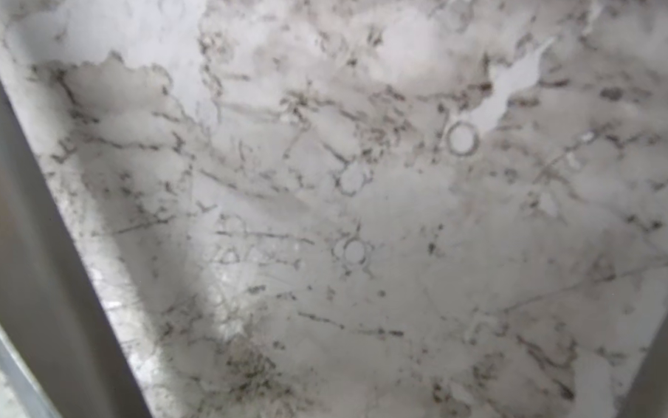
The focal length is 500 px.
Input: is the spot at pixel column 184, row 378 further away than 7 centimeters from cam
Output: Yes
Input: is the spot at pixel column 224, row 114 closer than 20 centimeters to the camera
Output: Yes
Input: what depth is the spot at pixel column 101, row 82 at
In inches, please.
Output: 3.8 inches
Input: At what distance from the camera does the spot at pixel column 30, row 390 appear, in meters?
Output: 0.076 meters
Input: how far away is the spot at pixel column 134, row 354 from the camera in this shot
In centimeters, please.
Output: 10.3 centimeters
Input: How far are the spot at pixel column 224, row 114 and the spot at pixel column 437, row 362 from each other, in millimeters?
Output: 58 millimeters
